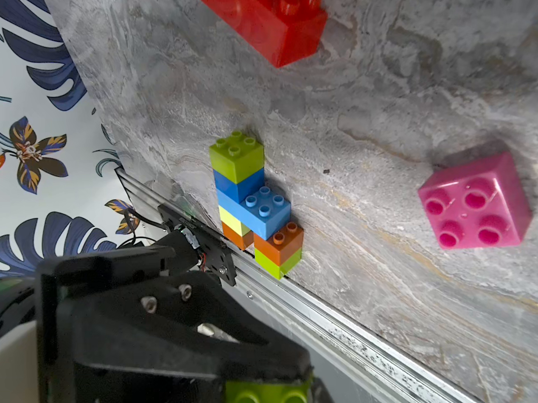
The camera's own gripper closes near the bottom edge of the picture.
What's the distance from the claw tips to the longer red brick at (267, 16)? [m] Answer in JSON. -> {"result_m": 0.149}
teleop check: sideways distance from claw to the pink brick at (475, 200)? [m] Answer in JSON. Positive means right. -> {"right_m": 0.084}
Moving forward 0.06 metres along where it's aimed, does the hand stay short of the pink brick at (475, 200)? Answer in JSON. -> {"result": false}
